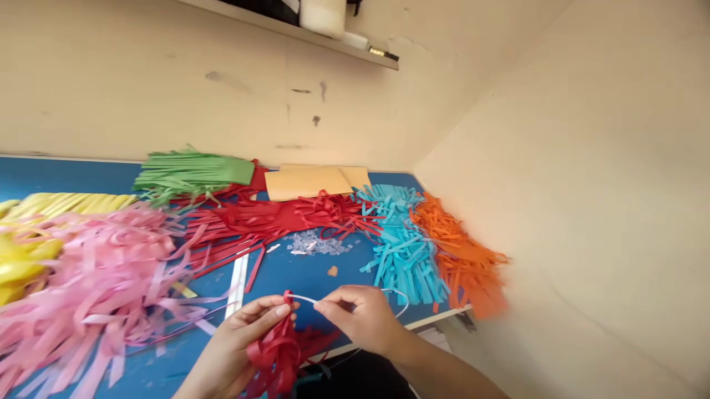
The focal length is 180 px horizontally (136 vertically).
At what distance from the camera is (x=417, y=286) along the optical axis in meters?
0.403

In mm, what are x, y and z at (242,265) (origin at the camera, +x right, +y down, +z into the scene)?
(-234, 175, 350)

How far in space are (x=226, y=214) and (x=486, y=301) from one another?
69.9 centimetres

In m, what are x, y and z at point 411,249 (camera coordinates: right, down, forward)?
(0.134, 0.172, 0.454)

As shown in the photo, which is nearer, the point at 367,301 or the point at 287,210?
the point at 367,301

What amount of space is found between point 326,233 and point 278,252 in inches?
4.67

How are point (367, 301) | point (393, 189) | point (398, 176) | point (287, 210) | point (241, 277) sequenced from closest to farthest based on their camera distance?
point (367, 301) < point (241, 277) < point (287, 210) < point (393, 189) < point (398, 176)

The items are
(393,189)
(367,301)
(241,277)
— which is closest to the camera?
(367,301)

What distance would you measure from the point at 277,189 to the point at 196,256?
0.809 feet

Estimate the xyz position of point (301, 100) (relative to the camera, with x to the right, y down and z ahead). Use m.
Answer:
(-0.133, -0.305, 0.405)

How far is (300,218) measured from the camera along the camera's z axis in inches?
17.71

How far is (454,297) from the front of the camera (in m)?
0.412

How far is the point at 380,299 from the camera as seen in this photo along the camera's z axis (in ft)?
0.743

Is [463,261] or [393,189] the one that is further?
[393,189]

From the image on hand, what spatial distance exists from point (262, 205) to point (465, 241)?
57.0 cm

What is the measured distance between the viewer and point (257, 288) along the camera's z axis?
0.326 m

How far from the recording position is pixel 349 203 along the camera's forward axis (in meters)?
0.513

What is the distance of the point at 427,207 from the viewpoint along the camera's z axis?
0.582m

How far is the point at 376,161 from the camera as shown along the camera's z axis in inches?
25.06

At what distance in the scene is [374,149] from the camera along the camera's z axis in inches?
23.04

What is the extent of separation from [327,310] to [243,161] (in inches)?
21.06

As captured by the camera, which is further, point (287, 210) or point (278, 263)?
point (287, 210)

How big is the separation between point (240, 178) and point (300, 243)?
28.4 cm
